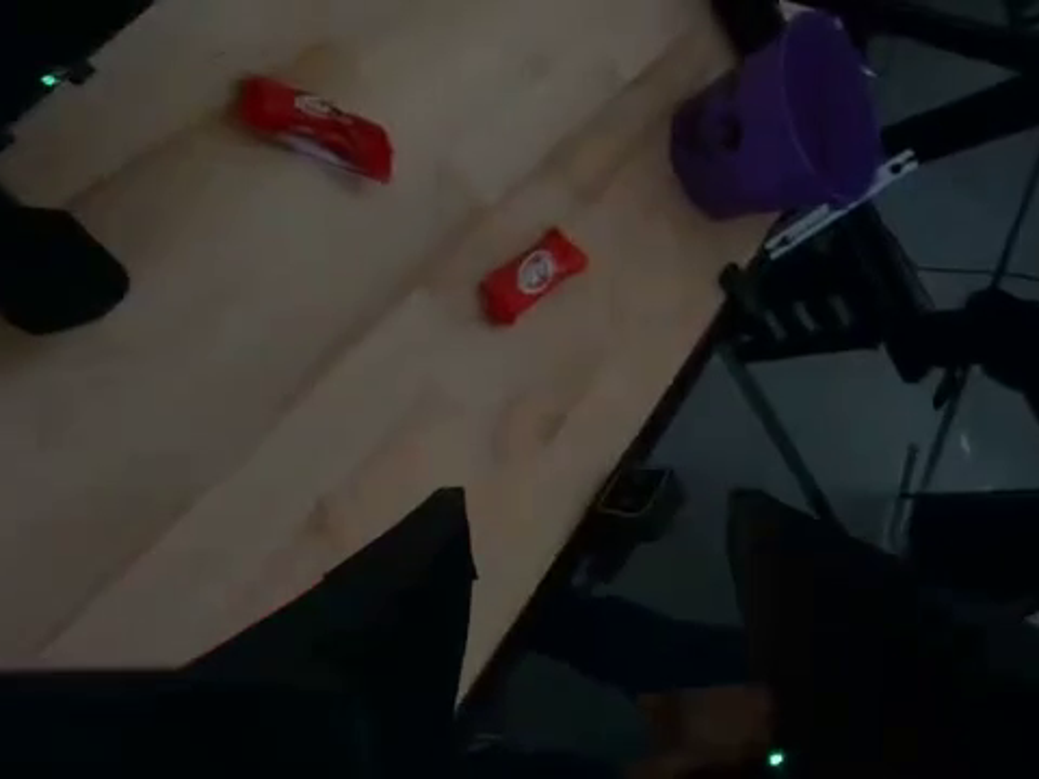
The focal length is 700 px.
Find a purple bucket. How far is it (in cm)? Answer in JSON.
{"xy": [776, 133], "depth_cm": 51.2}
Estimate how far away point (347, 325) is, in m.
0.396
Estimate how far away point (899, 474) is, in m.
2.708
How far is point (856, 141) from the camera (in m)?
0.573
